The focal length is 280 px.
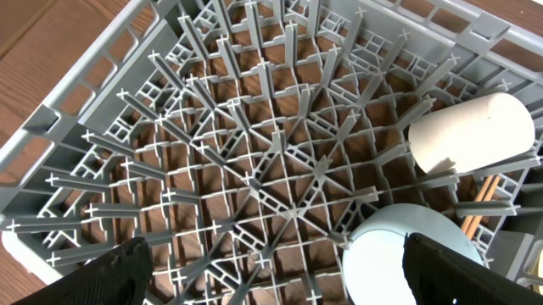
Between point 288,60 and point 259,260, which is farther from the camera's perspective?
point 288,60

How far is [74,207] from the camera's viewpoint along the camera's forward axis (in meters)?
0.337

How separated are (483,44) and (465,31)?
0.080 ft

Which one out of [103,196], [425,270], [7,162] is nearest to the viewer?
[425,270]

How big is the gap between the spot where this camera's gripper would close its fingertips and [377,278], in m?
0.188

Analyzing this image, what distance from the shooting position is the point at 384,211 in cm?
25.8

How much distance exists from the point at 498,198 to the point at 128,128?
0.461 m

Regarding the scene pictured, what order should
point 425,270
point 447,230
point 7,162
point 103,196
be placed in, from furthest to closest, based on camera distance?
point 103,196, point 7,162, point 447,230, point 425,270

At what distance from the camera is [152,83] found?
14.75 inches

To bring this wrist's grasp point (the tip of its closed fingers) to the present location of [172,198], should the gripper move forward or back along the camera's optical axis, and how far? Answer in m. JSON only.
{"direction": "forward", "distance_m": 0.194}

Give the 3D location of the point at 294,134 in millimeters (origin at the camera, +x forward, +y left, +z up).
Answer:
(351, -27, 24)

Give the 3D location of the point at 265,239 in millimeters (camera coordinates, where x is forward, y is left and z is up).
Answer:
(320, 10, -100)

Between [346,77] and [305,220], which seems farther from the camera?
[346,77]

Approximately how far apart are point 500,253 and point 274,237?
241mm

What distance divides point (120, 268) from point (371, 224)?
0.692ft

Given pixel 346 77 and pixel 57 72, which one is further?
pixel 57 72

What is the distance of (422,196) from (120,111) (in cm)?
39.3

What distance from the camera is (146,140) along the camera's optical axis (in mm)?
362

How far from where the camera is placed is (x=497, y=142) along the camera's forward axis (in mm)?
239

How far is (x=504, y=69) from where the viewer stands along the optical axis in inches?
12.32

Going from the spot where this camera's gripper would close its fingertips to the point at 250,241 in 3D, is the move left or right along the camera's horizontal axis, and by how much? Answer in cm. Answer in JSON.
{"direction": "left", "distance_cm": 2.6}

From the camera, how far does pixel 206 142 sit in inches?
13.86

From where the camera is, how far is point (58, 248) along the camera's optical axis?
333 mm

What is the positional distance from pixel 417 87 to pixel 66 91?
1.326ft

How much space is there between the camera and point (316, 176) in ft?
1.061

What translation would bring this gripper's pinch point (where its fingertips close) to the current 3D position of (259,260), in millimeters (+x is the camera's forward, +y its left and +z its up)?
(221, 16, -90)

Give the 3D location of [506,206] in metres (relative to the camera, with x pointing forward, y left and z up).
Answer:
(0.244, -0.209, -0.048)
